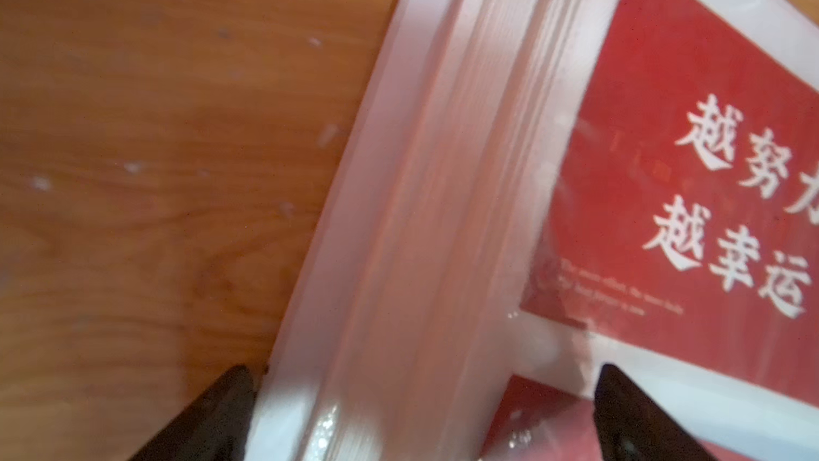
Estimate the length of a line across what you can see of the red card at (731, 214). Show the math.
True size ≈ 9.4 cm
Edges: (682, 359), (782, 67)
Apparent size = √((782 − 682)² + (359 − 67)²) = 309 px
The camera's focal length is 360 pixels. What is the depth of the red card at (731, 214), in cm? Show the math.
Depth = focal length × true size ÷ apparent size = 360 × 9.4 ÷ 309 = 11.0 cm
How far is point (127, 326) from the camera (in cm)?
8.5
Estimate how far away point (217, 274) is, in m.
0.090
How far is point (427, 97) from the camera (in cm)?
9.5
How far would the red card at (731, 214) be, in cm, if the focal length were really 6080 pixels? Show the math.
Depth = focal length × true size ÷ apparent size = 6080 × 9.4 ÷ 309 = 185.0 cm
